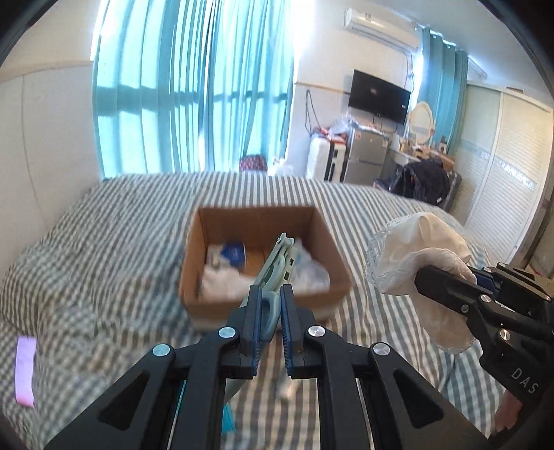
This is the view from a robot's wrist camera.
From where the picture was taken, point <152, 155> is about 42.5 inches away.
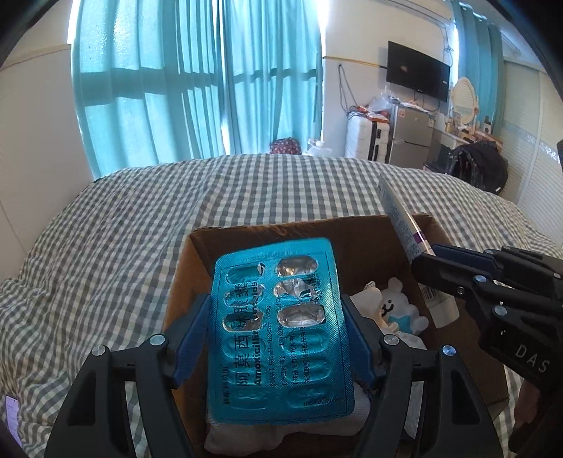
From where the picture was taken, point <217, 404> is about 2.9 inches away.
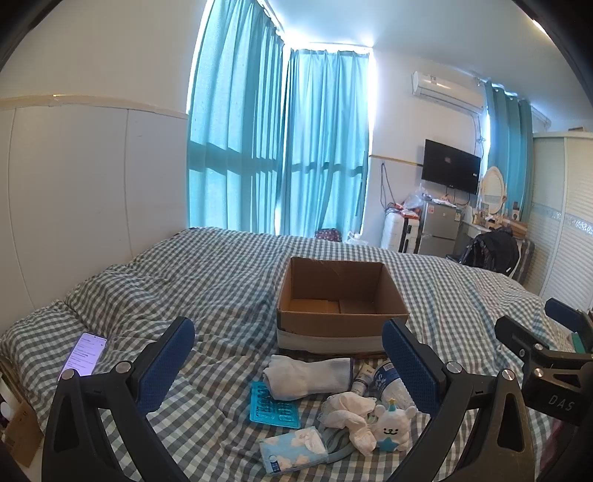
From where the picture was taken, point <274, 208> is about 92.8 inches away.
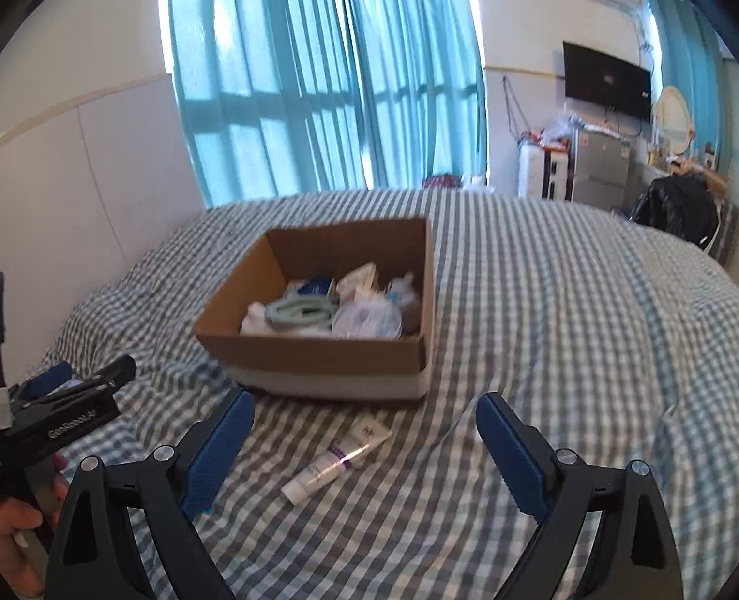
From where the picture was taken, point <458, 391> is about 10.9 inches away.
